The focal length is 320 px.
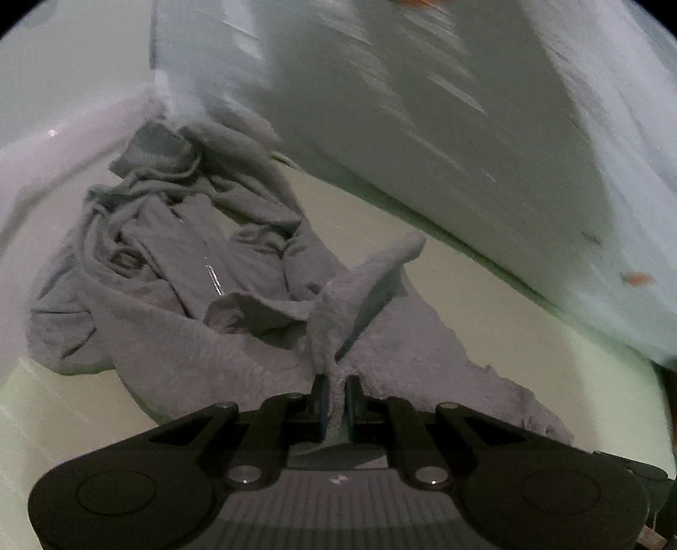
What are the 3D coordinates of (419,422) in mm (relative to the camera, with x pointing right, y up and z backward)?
(21, -36, -81)

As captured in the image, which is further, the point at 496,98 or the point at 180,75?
the point at 180,75

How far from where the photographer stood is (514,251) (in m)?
0.422

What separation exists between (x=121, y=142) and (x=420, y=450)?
1.773ft

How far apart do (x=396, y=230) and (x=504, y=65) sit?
0.271 meters

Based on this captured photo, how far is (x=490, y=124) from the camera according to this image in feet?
1.052

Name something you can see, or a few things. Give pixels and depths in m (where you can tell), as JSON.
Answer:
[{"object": "pale table", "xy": [487, 305], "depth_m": 0.377}, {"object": "grey zip-up garment", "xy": [178, 271]}]

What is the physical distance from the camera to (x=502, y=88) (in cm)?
28.0

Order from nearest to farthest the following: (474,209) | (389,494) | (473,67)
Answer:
(389,494)
(473,67)
(474,209)

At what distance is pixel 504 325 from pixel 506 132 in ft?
0.815

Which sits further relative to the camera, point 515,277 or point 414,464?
point 515,277

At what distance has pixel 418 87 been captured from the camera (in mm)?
325

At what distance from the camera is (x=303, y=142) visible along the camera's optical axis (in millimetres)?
440

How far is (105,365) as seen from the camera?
18.7cm

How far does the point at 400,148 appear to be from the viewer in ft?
1.293

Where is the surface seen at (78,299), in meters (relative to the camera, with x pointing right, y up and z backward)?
(-0.215, -0.003, -0.186)

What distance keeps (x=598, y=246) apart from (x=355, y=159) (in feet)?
1.277

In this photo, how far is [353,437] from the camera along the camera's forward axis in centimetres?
9.1
